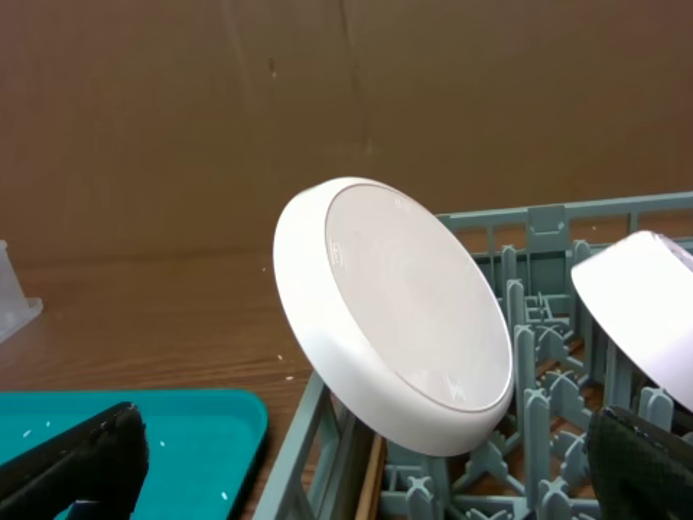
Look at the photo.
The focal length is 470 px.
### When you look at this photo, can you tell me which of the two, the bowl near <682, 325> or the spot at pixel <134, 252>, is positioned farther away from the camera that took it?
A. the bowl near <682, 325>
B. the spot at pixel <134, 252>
B

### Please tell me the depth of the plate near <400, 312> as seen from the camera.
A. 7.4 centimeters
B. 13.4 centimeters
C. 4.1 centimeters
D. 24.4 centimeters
D

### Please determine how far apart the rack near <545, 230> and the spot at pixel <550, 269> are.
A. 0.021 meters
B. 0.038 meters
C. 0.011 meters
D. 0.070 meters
B

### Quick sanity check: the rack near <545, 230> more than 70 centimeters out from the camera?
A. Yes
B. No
B

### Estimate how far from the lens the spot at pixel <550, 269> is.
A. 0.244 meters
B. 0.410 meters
B

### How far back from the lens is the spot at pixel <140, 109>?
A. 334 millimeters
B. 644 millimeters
B

